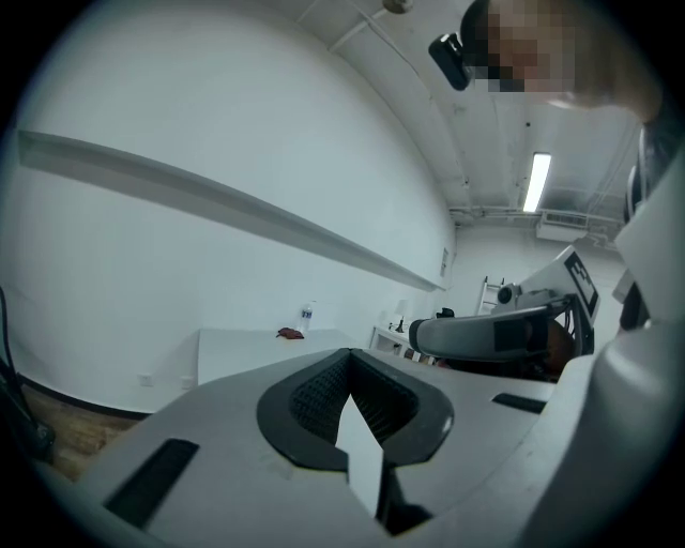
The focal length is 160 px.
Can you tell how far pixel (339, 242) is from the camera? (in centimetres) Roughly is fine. The camera is 111cm from pixel (339, 242).
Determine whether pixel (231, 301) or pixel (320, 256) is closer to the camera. It's pixel (231, 301).
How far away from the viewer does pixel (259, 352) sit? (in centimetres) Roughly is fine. Its depth is about 62cm.
